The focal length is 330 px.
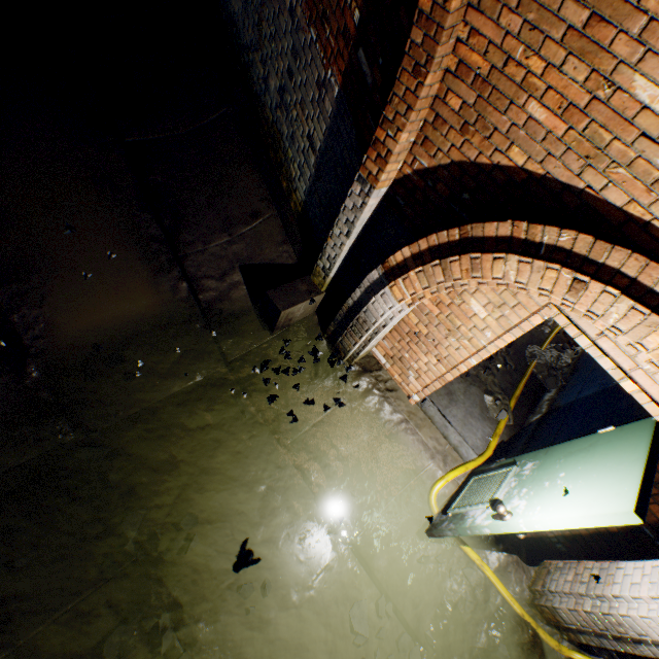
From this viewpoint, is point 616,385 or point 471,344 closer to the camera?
point 471,344

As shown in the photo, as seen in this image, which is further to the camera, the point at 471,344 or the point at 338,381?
the point at 338,381

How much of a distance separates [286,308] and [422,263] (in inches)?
67.1

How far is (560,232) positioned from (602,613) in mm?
3420

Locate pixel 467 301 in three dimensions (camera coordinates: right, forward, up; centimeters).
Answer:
(137, 326, 28)

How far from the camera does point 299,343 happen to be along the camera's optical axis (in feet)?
14.7

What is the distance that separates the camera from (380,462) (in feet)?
13.2

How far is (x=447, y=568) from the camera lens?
12.1ft

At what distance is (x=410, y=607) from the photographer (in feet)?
11.2

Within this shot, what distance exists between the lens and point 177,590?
2.95 metres

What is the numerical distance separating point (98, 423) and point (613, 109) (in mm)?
4692

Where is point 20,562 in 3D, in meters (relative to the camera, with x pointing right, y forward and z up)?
(-2.37, 2.53, -1.79)

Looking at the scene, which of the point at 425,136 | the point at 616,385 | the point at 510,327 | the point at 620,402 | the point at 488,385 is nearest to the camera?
the point at 425,136

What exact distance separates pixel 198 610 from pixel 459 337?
3.55 meters

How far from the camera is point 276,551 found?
11.0 ft

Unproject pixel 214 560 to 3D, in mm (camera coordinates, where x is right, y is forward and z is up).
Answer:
(-1098, 3150, -2210)

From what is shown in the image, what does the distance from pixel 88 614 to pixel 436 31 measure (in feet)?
16.0

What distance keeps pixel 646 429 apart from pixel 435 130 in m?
2.82

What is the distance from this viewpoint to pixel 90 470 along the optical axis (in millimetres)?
3078

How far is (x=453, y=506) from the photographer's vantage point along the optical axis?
355cm

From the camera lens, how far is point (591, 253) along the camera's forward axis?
6.76 feet

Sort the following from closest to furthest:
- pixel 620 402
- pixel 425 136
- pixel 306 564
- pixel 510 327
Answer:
pixel 425 136 → pixel 510 327 → pixel 306 564 → pixel 620 402

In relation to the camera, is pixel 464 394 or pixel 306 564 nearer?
pixel 306 564
